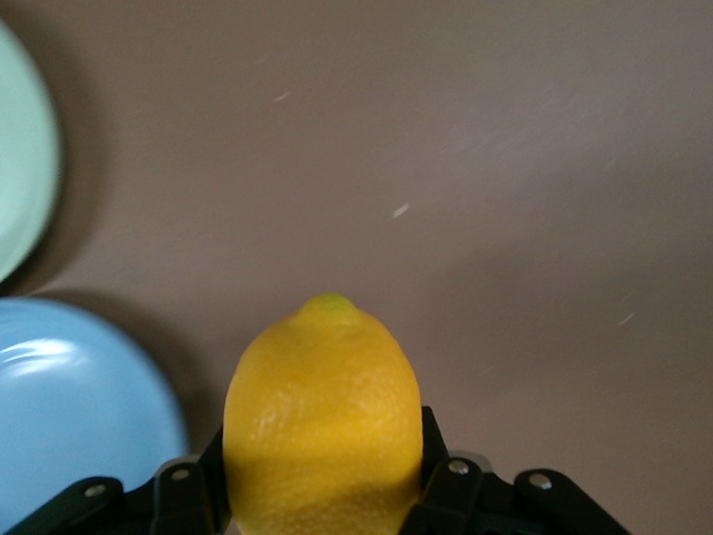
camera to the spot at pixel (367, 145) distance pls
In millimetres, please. 270 millimetres or so.
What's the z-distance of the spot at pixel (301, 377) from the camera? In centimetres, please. Roughly 11.6 centimetres from the viewpoint.
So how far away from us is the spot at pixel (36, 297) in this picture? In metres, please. It's 0.276 metres away.
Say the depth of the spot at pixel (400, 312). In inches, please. The camera is 10.9 inches from the spot at pixel (400, 312).
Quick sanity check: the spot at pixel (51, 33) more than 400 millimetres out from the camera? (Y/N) N
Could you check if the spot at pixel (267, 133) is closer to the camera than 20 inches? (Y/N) Y
